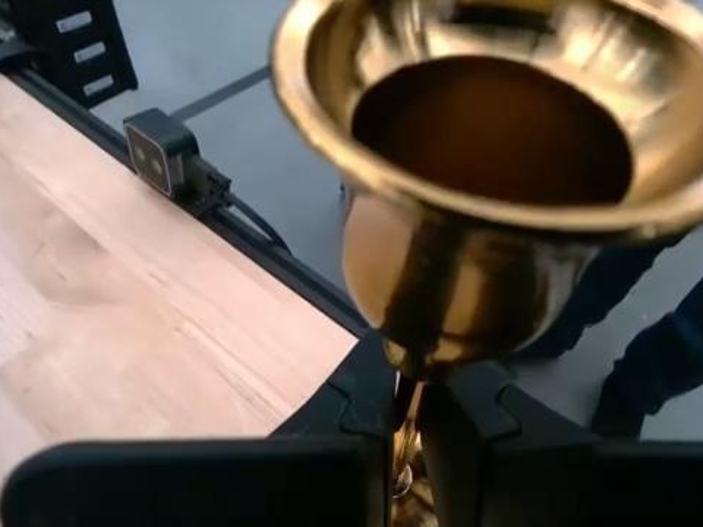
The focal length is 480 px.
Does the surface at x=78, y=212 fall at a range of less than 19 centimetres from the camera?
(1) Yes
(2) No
2
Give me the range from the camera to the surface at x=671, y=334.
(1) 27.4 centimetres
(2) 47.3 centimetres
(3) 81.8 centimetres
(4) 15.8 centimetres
3
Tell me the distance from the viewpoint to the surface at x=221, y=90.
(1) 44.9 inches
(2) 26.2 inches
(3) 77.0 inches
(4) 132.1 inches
3
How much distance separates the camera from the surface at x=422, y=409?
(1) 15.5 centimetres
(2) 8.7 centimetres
2
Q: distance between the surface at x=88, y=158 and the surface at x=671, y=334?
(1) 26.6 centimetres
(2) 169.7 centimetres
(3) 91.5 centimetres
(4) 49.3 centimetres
3
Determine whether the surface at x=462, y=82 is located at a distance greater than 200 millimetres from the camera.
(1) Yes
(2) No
2
